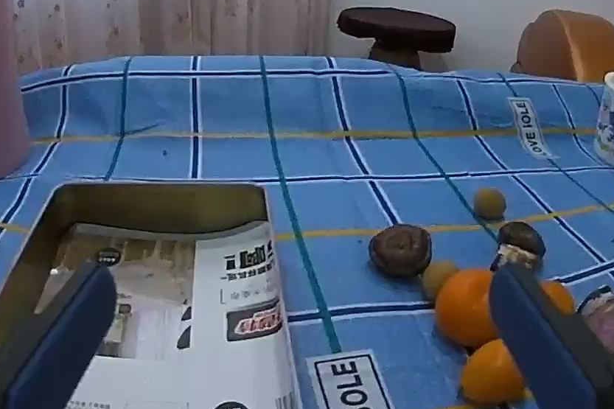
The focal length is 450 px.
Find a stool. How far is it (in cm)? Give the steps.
Position in the image: (401, 35)
Edge pixels: (337, 23), (452, 47)
Apparent span = √((452 - 337)² + (47 - 23)²) = 117 px
True span ≈ 58.1 cm
Distance from the camera = focal length × true span / apparent span = 450 × 58.1 / 117 = 223.5 cm
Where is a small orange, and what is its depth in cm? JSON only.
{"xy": [491, 377], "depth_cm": 18.6}
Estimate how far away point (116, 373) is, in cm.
19.8
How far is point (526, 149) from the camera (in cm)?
47.7
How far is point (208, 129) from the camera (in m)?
0.45
